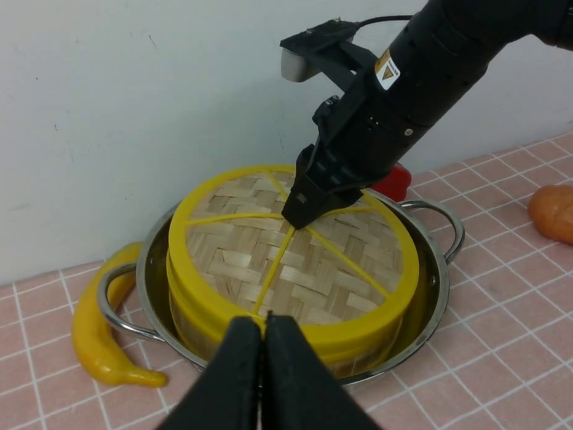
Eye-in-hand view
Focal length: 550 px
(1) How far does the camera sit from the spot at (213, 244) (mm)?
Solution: 455
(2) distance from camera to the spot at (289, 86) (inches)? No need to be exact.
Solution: 22
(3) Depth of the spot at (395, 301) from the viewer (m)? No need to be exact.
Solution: 0.43
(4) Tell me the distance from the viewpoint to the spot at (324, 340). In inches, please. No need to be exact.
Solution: 16
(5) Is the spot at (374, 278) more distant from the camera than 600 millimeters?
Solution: No.
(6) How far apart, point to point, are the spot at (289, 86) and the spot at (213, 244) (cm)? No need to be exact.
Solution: 20
